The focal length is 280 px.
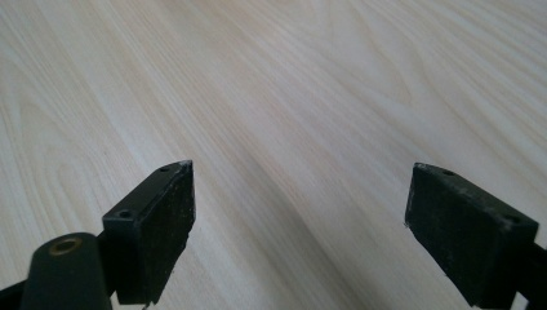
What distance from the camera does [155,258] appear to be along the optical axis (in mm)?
69

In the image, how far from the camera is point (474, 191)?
0.072 m

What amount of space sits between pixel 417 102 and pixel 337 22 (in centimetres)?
6.6

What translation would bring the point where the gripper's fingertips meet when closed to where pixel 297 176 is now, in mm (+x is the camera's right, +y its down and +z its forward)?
(4, 4, 31)

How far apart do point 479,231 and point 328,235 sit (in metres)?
0.074

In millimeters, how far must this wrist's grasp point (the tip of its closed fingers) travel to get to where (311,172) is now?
33

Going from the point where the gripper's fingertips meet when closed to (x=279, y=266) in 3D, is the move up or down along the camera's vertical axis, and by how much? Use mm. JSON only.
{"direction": "down", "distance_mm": 46}

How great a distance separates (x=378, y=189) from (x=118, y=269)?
0.115 meters

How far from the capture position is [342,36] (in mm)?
163

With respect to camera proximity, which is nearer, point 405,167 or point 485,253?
point 485,253

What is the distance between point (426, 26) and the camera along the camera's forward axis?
0.160 meters

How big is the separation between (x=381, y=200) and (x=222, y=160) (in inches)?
3.26

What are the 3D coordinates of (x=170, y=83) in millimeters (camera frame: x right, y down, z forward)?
(-60, -42, 165)

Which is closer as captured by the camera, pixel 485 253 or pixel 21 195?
pixel 485 253

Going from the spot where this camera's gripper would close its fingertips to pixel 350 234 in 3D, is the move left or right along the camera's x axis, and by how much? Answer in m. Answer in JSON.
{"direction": "right", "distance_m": 0.028}

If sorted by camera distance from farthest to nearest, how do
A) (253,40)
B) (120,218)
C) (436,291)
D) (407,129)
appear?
(253,40), (407,129), (436,291), (120,218)

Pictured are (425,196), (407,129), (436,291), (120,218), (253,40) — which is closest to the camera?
(120,218)

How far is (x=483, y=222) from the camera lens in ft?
0.213

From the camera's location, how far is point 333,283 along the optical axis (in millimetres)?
128

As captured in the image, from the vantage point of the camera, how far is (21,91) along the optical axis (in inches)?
6.83

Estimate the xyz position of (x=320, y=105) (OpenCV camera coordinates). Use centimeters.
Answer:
(2.6, -2.7, 15.3)

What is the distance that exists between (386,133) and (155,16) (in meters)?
0.160

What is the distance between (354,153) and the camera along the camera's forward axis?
0.473ft

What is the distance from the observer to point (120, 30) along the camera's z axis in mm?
180

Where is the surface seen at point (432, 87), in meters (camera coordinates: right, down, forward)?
(0.086, -0.036, 0.151)

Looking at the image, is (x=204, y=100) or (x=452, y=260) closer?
(x=452, y=260)

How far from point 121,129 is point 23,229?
72mm
